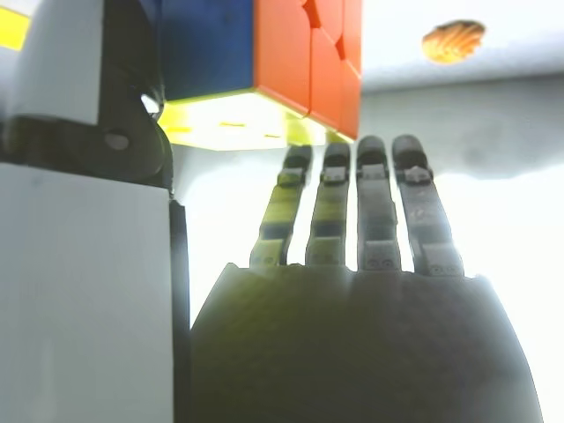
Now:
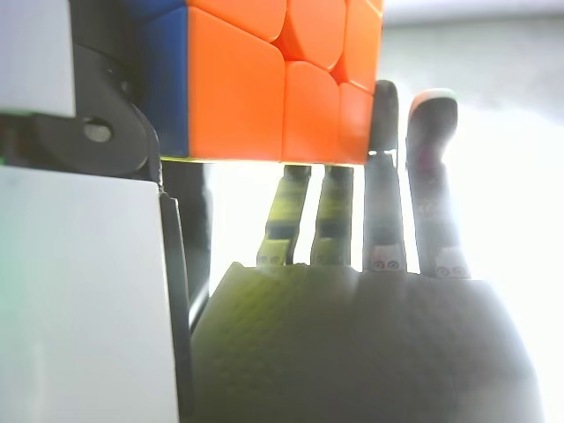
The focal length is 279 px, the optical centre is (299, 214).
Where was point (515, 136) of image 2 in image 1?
[459, 196]
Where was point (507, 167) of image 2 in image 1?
[455, 225]
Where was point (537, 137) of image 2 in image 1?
[477, 196]
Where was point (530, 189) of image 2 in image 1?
[478, 243]
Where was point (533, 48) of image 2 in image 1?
[463, 119]
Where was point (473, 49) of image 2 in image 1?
[412, 121]
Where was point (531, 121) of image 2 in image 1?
[471, 182]
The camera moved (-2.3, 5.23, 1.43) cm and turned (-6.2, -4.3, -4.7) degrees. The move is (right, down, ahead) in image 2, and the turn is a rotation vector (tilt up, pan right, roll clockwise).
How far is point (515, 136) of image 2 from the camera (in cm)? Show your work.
Match in image 1: (459, 196)
Lens distortion: too large to triangulate
Depth ≈ 32.7 cm
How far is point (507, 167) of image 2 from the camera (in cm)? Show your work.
Match in image 1: (455, 225)
Lens distortion: too large to triangulate
Depth ≈ 33.8 cm
